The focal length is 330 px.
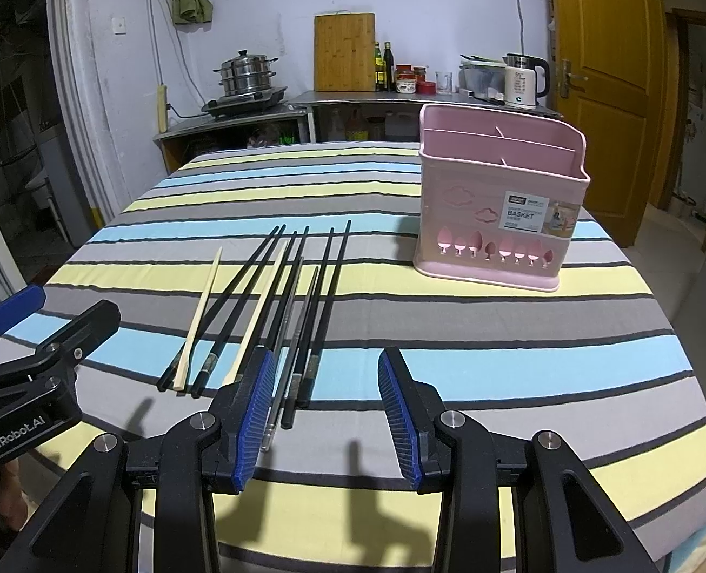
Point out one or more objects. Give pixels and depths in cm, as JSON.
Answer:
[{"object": "pink basket", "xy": [499, 214], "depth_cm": 24.8}]

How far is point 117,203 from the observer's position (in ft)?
3.794

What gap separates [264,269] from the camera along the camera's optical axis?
0.333 m

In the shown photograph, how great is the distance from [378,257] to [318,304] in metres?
0.088

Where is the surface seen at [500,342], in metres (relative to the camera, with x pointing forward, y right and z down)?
(0.243, 0.117, 0.045)

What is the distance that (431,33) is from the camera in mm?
1297

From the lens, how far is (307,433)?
194 millimetres

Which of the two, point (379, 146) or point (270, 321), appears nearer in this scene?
point (270, 321)

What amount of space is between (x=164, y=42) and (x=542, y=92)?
5.914 ft

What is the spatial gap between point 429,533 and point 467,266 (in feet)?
0.725

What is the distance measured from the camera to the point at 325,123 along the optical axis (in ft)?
4.919

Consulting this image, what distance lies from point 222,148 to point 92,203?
70.6 centimetres

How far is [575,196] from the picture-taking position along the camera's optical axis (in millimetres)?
216

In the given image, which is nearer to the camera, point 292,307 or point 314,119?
point 292,307

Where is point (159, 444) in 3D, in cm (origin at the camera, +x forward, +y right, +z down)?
(6.9, -4.9, 4.2)

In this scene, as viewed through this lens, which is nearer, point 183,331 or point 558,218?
point 558,218

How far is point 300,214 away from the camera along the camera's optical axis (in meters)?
0.424

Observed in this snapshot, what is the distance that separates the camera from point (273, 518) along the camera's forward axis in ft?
0.489
